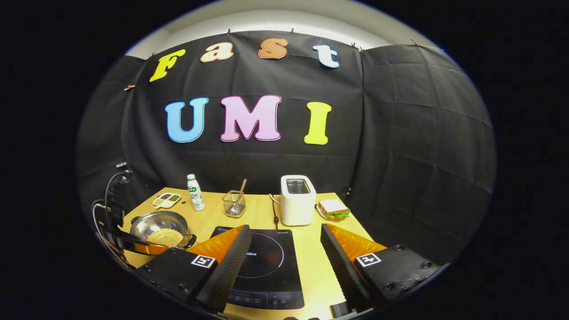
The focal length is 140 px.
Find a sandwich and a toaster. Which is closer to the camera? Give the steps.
Sandwich: pixel (333, 208), depth ≈ 58.6 cm
Toaster: pixel (298, 200), depth ≈ 50.2 cm
Compare the depths: 50.2 < 58.6
Answer: toaster
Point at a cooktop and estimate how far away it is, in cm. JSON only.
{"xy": [266, 266], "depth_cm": 30.3}
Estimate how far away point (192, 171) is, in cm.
86.9
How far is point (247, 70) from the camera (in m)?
0.75
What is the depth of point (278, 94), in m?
0.83
